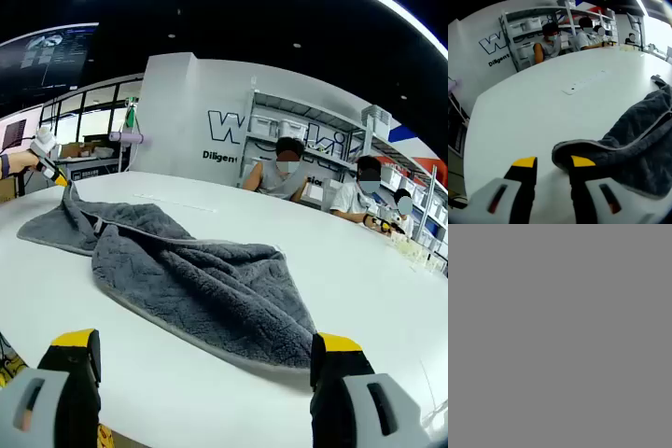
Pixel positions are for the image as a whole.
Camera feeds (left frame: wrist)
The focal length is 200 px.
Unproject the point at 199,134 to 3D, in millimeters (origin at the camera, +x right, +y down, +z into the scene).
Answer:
(-399, -1573, 3148)

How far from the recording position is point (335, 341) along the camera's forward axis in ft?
0.261

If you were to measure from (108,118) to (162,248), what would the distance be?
4.495 meters

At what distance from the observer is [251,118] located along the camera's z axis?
2.390 m

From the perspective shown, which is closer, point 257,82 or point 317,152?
point 317,152

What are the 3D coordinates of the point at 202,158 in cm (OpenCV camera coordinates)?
(-36.4, -113.3, 328.3)

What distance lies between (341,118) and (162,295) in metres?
3.043

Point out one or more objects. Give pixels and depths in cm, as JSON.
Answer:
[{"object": "white table", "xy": [356, 271], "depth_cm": 41.0}]

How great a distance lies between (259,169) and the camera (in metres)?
1.715

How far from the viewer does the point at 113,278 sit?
215mm

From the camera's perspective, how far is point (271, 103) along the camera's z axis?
2473 mm

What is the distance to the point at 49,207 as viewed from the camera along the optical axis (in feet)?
1.379

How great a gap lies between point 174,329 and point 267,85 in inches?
145.50

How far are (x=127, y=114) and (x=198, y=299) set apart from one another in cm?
333.1

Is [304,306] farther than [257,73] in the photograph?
No

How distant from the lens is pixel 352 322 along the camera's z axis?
0.232 metres

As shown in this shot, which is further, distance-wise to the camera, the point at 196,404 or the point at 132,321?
the point at 132,321

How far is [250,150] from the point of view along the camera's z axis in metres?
2.966
